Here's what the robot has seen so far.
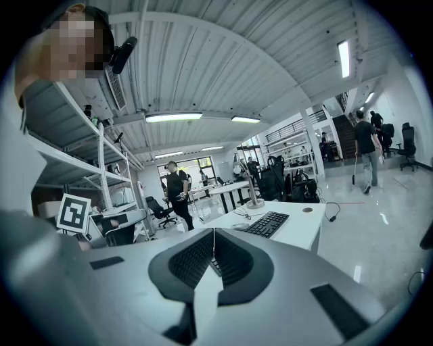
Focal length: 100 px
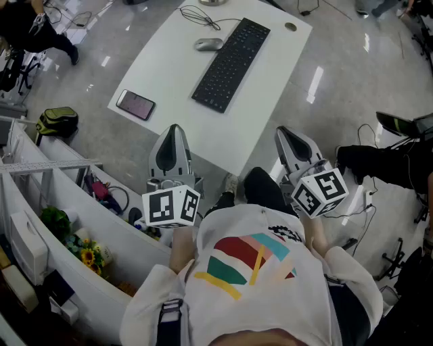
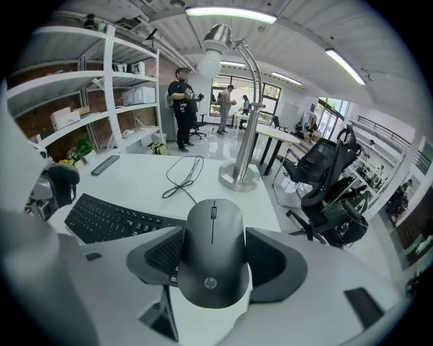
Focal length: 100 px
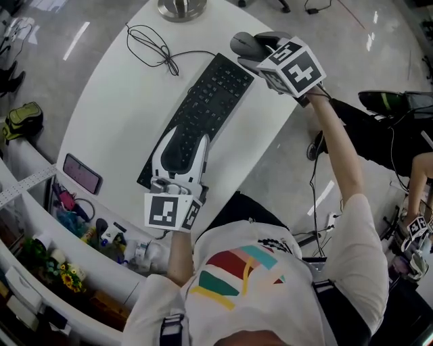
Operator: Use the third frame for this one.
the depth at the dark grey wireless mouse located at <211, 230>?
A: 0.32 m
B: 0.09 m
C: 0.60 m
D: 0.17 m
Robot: B
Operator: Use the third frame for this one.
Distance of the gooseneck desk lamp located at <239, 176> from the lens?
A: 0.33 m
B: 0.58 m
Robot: A
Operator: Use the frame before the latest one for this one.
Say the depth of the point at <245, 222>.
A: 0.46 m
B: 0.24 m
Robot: B
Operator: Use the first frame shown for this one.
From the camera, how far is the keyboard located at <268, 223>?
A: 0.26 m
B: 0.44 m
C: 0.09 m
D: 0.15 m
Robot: B
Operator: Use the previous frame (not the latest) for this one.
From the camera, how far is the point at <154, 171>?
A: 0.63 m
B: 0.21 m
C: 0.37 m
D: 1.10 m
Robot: C
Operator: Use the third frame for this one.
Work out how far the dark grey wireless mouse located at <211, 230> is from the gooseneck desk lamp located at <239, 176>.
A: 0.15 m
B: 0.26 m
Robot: B
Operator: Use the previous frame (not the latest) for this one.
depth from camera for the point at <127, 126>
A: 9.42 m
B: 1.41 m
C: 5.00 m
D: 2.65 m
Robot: B
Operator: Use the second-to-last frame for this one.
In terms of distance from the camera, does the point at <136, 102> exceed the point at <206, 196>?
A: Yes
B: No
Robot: A
